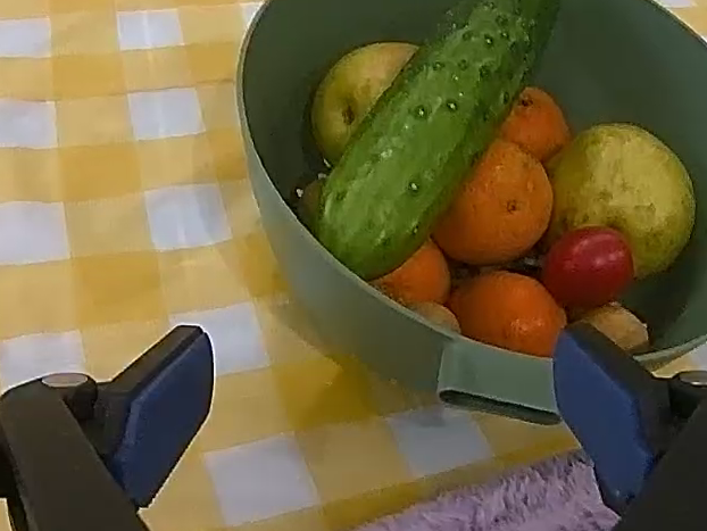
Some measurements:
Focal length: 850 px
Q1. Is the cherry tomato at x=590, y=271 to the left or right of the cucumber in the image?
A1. Right.

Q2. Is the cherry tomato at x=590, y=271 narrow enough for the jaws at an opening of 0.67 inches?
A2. Nope.

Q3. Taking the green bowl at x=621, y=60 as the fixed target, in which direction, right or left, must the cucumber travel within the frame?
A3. Right.

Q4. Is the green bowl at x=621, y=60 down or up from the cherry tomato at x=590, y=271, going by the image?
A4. Up.

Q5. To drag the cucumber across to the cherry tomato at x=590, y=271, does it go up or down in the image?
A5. Down.

